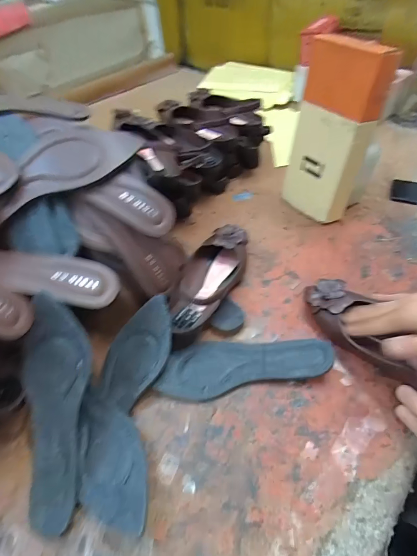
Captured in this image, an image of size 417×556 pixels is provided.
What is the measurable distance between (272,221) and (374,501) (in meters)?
0.47

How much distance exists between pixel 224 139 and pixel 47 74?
2.436 feet

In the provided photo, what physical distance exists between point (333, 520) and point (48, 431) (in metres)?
0.31

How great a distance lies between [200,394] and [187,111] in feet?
2.02

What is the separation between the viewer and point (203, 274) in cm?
53.5

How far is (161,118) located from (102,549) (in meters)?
0.72

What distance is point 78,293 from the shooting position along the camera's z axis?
0.35 metres

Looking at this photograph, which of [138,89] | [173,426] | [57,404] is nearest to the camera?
[57,404]

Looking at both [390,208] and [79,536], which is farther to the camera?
[390,208]

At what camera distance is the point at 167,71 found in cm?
125.9

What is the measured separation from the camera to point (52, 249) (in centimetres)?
37.3

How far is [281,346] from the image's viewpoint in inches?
17.04

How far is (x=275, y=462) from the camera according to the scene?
0.35 meters

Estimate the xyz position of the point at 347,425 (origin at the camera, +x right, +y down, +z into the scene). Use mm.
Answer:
(163, 174, 372)

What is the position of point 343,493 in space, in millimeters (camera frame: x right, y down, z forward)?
(139, 223, 326)

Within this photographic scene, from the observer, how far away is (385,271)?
529 mm

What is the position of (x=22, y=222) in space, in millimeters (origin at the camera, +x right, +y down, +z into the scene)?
(-217, -64, 369)

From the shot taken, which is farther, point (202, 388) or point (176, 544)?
point (202, 388)

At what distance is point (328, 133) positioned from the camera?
20.61 inches

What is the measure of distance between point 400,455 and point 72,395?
0.37 m

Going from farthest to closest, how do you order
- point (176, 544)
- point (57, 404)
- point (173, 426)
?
point (173, 426) > point (57, 404) > point (176, 544)

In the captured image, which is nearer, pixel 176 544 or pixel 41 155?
pixel 176 544

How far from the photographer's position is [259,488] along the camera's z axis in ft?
1.11
